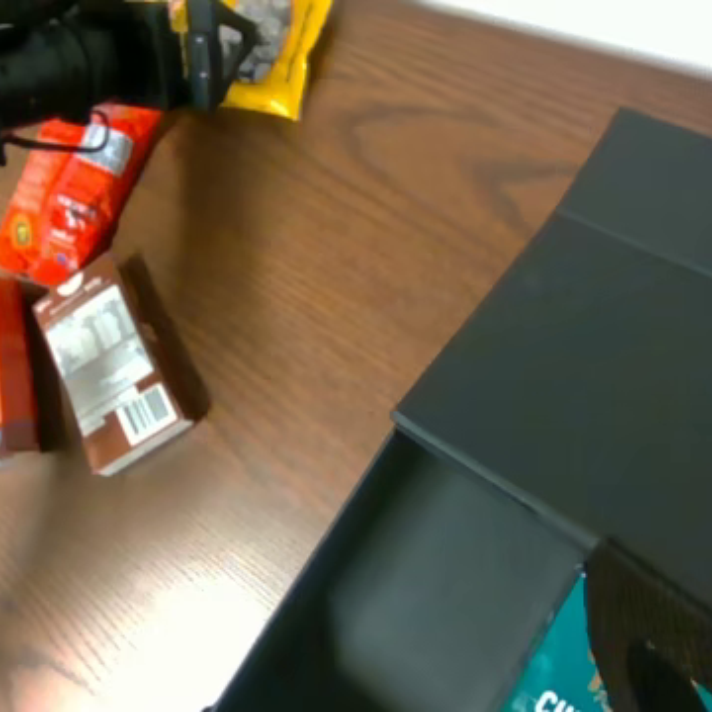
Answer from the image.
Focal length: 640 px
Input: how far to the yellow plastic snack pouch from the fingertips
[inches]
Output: I'd put it at 17.3 inches.
